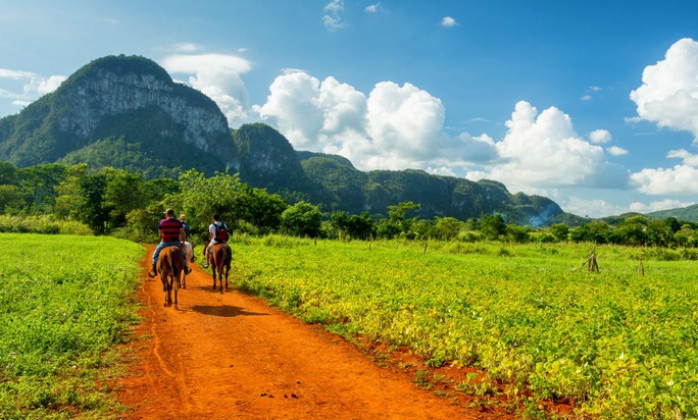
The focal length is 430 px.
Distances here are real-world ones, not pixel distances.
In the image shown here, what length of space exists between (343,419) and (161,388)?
120 inches

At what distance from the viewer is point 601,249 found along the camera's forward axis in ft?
157

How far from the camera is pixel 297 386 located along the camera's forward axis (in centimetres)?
698

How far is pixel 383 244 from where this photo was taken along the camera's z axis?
46.4m

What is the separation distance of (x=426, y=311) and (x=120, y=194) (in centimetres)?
7097

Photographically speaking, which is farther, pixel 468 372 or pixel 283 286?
pixel 283 286

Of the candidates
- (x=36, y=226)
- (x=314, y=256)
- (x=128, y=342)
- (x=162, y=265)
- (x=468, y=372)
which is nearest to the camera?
(x=468, y=372)

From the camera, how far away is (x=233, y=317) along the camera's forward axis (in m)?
11.8

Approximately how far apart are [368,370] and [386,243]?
3925 cm

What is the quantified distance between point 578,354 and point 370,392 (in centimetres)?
357

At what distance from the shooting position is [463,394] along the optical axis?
22.3 feet

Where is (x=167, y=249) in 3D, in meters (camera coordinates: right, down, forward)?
(-5.48, 1.23, 13.32)

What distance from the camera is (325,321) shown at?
11431 millimetres

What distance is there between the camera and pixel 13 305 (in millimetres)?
10636

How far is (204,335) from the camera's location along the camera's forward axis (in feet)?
32.6

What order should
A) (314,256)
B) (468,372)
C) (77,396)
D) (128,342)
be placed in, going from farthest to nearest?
(314,256) → (128,342) → (468,372) → (77,396)

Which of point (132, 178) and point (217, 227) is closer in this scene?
point (217, 227)

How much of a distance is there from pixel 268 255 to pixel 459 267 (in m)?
10.9

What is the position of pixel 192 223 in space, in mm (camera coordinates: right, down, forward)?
(-16596, 1592, 46636)

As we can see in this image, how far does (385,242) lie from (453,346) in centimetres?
4031

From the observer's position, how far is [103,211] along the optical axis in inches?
2799

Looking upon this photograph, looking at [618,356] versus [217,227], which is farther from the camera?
[217,227]

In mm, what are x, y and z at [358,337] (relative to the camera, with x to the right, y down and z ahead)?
(245, 3044, 9948)
